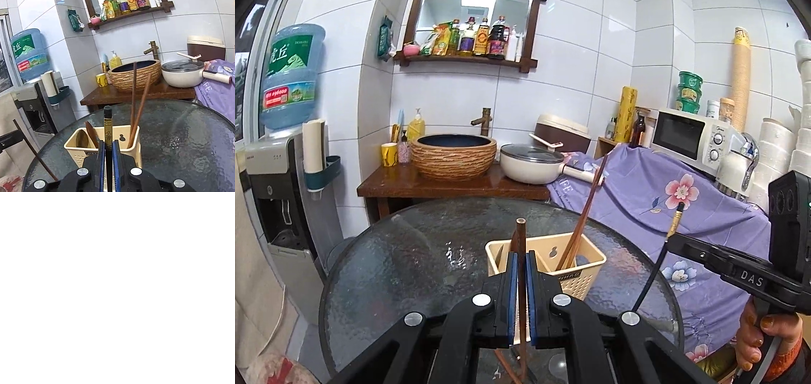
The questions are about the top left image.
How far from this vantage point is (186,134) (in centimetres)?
42.0

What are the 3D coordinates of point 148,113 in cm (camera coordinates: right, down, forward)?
(13.9, 7.6, 61.4)

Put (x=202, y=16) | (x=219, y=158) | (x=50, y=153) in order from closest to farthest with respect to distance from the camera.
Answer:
(x=219, y=158) < (x=50, y=153) < (x=202, y=16)

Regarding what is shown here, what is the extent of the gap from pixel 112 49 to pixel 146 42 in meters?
0.326

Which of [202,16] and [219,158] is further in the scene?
[202,16]

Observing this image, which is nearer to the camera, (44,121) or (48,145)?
(48,145)

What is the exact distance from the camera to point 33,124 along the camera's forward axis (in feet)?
3.440

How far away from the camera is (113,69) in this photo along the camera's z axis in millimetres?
1080

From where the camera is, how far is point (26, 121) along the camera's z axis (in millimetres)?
1038

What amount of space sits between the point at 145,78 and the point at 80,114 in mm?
635

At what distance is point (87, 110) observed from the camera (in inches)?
44.21

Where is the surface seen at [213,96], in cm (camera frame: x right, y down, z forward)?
(52.0, -0.7, 62.8)

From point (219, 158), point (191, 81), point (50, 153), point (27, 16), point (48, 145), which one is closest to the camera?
point (219, 158)

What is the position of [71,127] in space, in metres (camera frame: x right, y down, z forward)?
(-0.228, 0.156, 0.655)

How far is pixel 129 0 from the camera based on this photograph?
944 millimetres

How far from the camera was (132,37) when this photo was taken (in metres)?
1.155

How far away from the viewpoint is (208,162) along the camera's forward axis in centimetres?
28.5

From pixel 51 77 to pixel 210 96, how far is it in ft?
3.221

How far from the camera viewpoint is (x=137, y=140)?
24.1 cm

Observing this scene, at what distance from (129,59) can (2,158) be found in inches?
54.85

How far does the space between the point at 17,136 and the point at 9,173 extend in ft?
3.678

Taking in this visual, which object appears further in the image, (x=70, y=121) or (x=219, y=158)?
(x=70, y=121)

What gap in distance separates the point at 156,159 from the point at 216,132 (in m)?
0.234
